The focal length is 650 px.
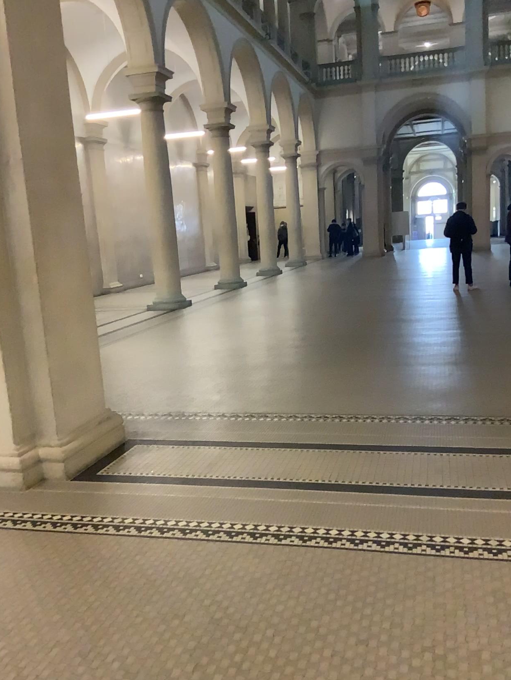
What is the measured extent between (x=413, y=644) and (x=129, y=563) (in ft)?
4.53

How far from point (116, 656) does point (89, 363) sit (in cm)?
267

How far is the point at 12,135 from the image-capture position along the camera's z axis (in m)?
4.02

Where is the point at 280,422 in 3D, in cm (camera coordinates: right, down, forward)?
(19, 63, 498)

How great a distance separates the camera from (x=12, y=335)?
415 cm

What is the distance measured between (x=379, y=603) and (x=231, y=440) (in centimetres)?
226

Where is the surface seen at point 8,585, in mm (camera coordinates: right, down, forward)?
(-1112, 1108, 2974)

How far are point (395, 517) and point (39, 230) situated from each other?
275cm

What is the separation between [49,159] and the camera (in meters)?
4.21

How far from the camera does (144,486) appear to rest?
406 centimetres

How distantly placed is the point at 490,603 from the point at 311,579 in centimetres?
74

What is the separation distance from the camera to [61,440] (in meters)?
4.38

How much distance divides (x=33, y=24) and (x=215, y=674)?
12.4 ft

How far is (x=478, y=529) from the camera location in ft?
10.4

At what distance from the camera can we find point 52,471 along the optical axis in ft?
14.0

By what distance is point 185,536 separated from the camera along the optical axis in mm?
3346

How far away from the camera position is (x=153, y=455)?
457 cm

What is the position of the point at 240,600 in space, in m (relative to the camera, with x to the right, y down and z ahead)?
(-0.06, 1.08, 2.72)

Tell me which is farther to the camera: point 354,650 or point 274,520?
point 274,520
